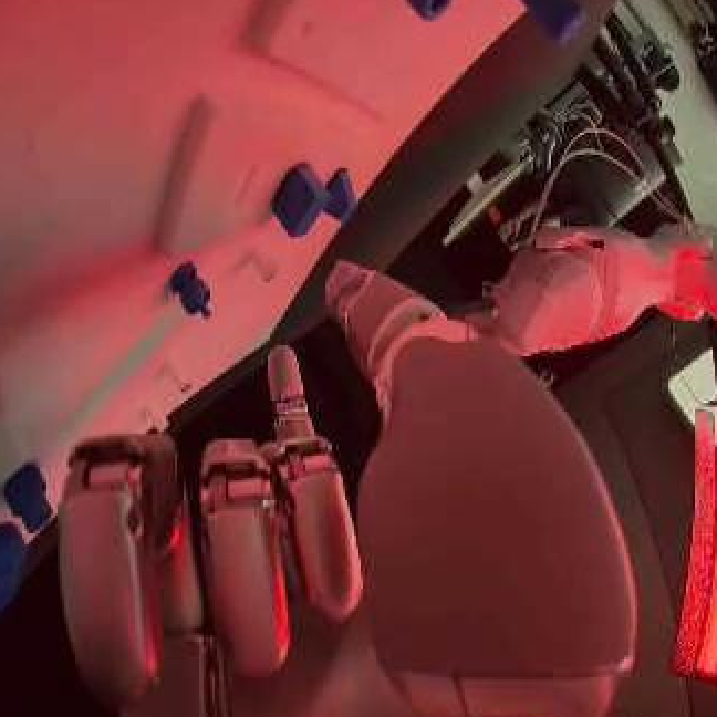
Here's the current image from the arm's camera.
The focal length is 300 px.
- What depth would a depth sensor at the camera report for the point at 180,151?
(A) 3.1 in
(B) 1.6 in
- A
- depth of the point at 260,184
(A) 4.5 in
(B) 7.4 in
- A
- Is it the point at 321,167 or the point at 235,217 that's closer to the camera?
(A) the point at 321,167
(B) the point at 235,217
- B
- Give the depth of the point at 209,341 relative to the camera.
(A) 14.4 in
(B) 8.1 in
- B
- Compute the depth of the point at 164,366 in camera coordinates.
(A) 12.1 in
(B) 6.6 in
- B
